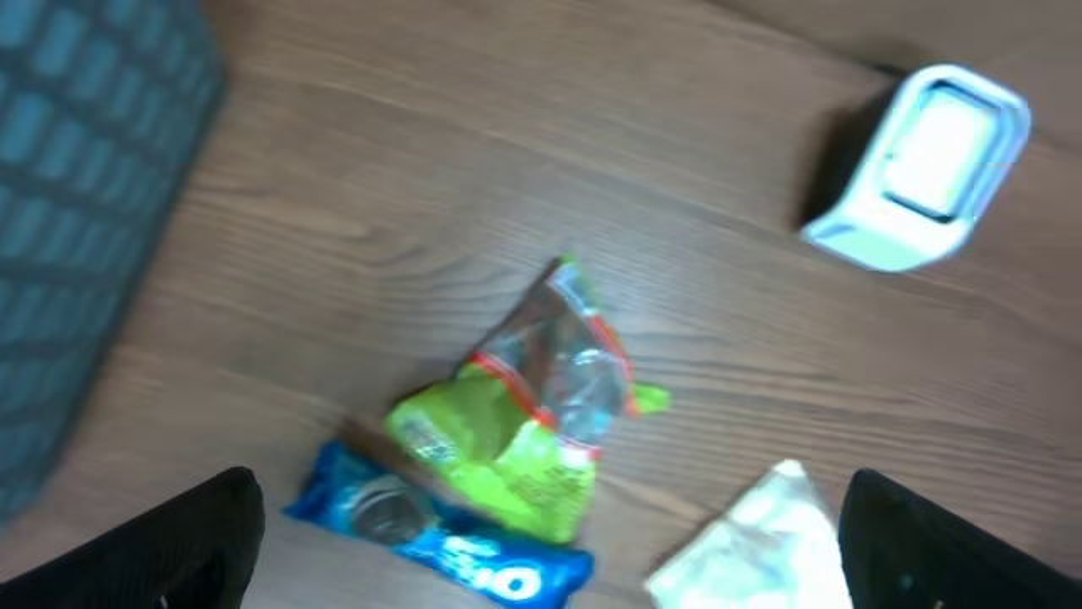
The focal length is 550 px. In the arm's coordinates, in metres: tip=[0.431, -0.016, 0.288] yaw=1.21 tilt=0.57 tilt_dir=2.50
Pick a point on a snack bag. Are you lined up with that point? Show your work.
Snack bag: pixel (504, 425)
Where the gripper would land: (470, 393)
Gap right in the picture: about 0.021 m
Gap up in the picture: about -0.020 m
Picture right, in the arm's axes = (cos(yaw), sin(yaw)) = (cos(1.21), sin(1.21)) = (0.353, 0.936)
Picture up, in the arm's axes = (-sin(yaw), cos(yaw)) = (-0.936, 0.353)
Move = gap right * picture right + gap up * picture up = 0.021 * (0.353, 0.936) + (-0.020) * (-0.936, 0.353) = (0.026, 0.013) m
Target = tip + move = (0.431, -0.016) + (0.026, 0.013) = (0.457, -0.003) m
Length of the move = sqrt(0.026^2 + 0.013^2) = 0.029 m
Lined up (within 0.02 m)? 0.029 >= 0.02, so no
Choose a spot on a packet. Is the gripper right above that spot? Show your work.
Packet: pixel (359, 499)
Where the gripper would land: (470, 393)
Gap right in the picture: about -0.067 m
Gap up in the picture: about -0.064 m
Picture right, in the arm's axes = (cos(yaw), sin(yaw)) = (cos(1.21), sin(1.21)) = (0.353, 0.936)
Picture up, in the arm's axes = (-sin(yaw), cos(yaw)) = (-0.936, 0.353)
Move = gap right * picture right + gap up * picture up = -0.067 * (0.353, 0.936) + (-0.064) * (-0.936, 0.353) = (0.036, -0.085) m
Target = tip + move = (0.431, -0.016) + (0.036, -0.085) = (0.467, -0.101) m
Length of the move = sqrt(0.036^2 + (-0.085)^2) = 0.092 m
Lined up (within 0.02 m)? 0.092 >= 0.02, so no
